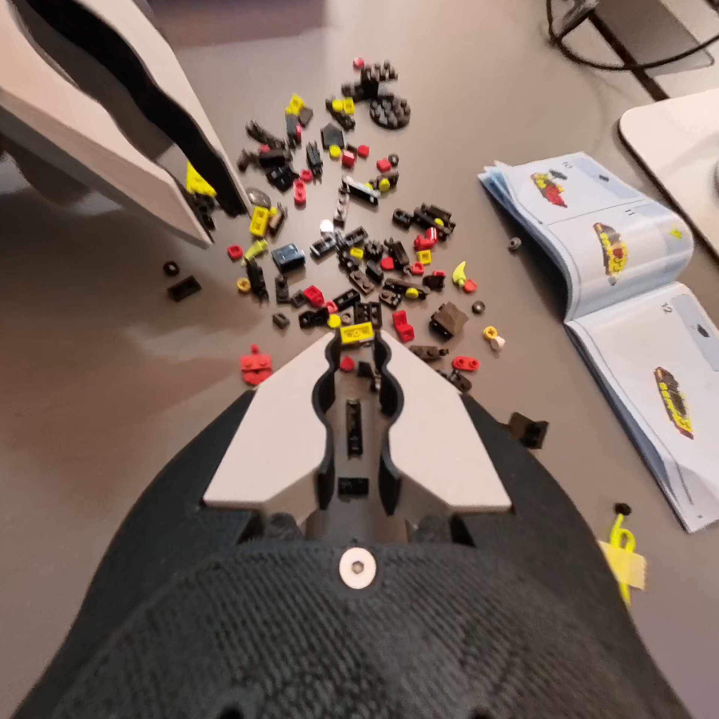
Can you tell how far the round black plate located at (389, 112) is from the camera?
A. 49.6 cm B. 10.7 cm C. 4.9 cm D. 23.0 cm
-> D
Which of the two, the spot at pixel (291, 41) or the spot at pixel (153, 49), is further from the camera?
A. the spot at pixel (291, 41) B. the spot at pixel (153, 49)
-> A
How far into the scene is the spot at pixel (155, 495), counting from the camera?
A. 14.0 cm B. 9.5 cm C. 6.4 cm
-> C
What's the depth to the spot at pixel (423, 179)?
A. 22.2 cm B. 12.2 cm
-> A
